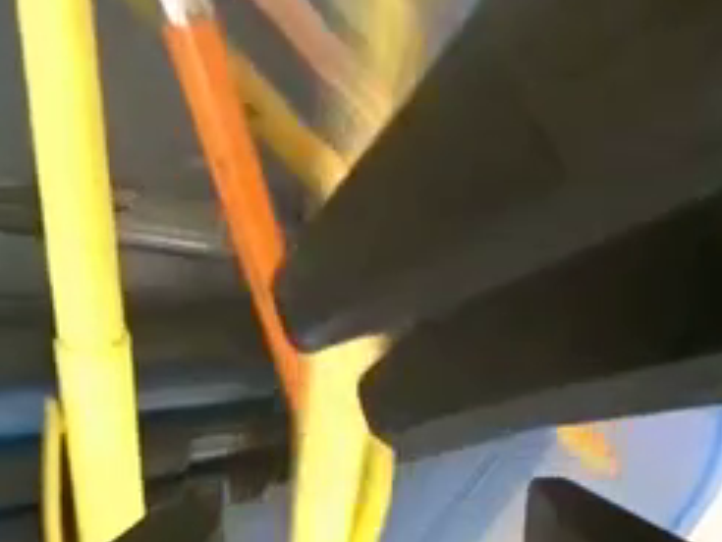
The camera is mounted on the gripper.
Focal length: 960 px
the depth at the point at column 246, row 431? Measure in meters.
0.181 meters

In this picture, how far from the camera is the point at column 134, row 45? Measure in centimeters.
15.7 centimeters

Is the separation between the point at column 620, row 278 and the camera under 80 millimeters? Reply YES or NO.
NO

